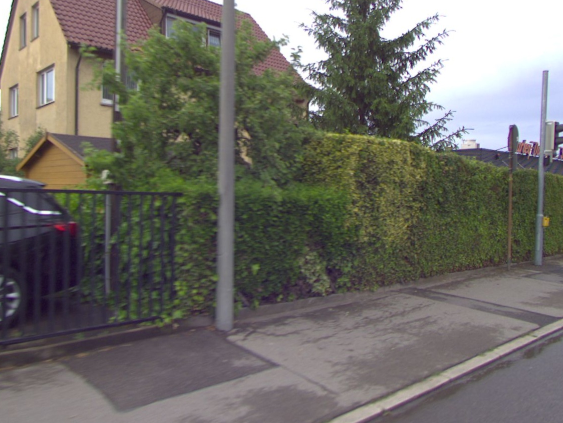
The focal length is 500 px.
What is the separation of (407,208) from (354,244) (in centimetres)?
131

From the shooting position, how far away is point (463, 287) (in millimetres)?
8219

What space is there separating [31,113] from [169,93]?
612 inches

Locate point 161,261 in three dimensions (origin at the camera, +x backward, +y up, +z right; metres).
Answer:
(-5.03, -0.50, -1.24)

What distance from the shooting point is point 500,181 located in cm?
1040

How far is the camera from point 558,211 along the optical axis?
12.9m

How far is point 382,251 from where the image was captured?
7461 mm

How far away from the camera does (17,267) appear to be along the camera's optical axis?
456 centimetres

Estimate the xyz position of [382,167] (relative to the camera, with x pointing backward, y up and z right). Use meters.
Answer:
(-7.12, 0.60, 1.40)

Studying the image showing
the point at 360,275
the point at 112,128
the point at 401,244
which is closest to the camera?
the point at 112,128

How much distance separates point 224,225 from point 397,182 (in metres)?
3.35

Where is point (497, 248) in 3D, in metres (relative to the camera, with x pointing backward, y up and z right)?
(-10.41, -0.71, 4.30)

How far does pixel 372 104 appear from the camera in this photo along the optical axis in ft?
40.7

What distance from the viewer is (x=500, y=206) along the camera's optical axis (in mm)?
10438

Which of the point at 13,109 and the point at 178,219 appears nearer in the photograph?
the point at 178,219

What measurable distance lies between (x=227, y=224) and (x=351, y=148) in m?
2.36

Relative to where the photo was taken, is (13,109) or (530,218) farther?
(13,109)

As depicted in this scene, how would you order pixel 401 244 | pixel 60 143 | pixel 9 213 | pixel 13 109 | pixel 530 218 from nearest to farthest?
pixel 9 213 → pixel 401 244 → pixel 60 143 → pixel 530 218 → pixel 13 109

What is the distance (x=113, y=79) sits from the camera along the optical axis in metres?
5.26

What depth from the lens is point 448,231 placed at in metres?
8.81

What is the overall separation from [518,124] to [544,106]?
176 centimetres

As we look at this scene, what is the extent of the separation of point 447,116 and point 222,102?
1048cm

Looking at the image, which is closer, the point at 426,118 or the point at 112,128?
the point at 112,128
